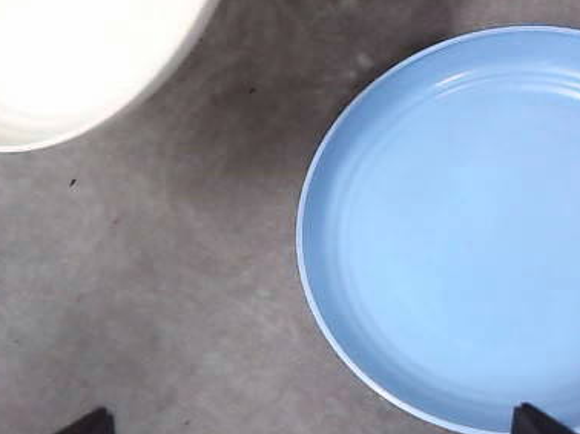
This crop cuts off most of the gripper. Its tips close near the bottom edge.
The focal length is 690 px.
Along the approach vector, what's the offset from the TCP to the blue plate located at (527,226)? Don't use digits.
twenty-one centimetres
Sighting down the gripper, is the blue plate located at (527,226) within 4 centimetres of that line?
no
Would you say the white plate located at (42,5) is less than 50 centimetres from the gripper's fingertips?
yes
